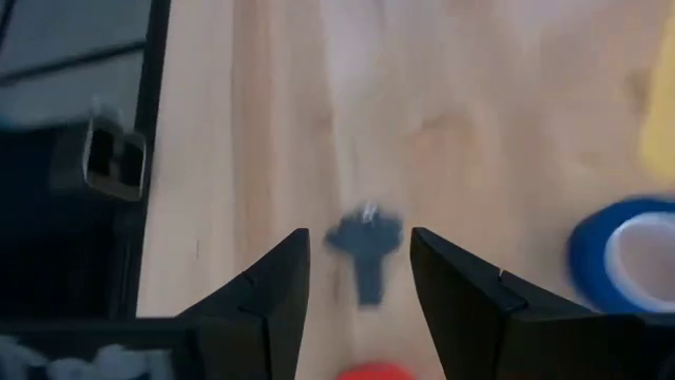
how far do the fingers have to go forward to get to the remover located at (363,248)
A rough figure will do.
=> The remover located at (363,248): 2 inches.
